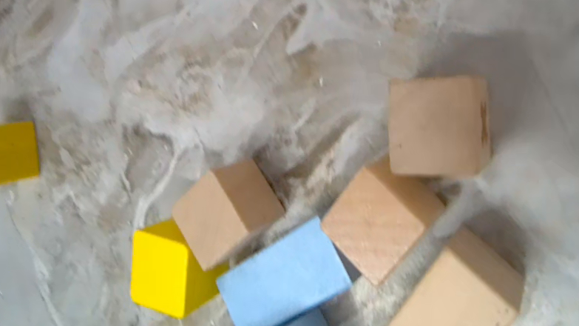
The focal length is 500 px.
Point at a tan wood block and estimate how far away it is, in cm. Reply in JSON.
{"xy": [378, 219], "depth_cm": 17.1}
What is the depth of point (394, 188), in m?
0.170
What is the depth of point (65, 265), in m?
0.276
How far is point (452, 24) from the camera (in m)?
0.190
